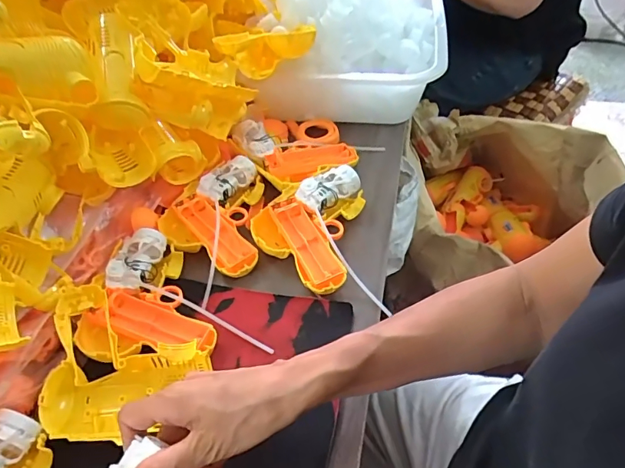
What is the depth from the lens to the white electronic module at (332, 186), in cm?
51.5
